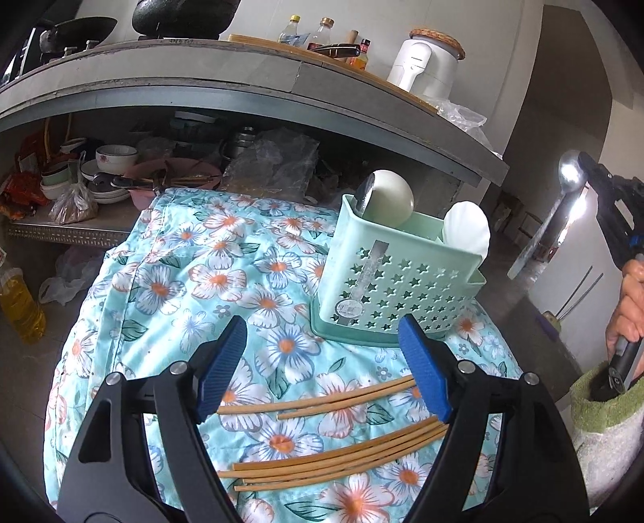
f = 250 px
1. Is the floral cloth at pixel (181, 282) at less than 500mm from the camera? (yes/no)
yes
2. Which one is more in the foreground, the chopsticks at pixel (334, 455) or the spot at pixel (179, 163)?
chopsticks at pixel (334, 455)
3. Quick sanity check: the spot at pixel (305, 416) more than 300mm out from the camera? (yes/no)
no
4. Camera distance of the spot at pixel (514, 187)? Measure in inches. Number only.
129.5
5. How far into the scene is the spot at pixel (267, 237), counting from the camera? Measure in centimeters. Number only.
34.2
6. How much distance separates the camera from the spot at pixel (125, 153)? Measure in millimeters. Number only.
504
